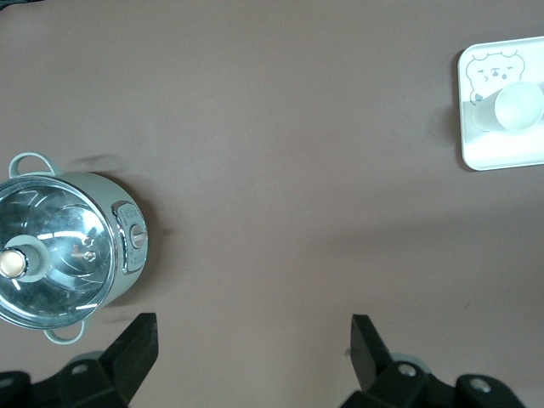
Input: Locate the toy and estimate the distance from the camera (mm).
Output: No toy in view.
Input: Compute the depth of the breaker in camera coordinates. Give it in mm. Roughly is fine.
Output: Not in frame.
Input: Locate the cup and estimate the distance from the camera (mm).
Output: (518, 107), 539 mm
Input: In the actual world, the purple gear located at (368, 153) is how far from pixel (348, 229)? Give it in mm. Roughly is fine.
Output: No purple gear visible.
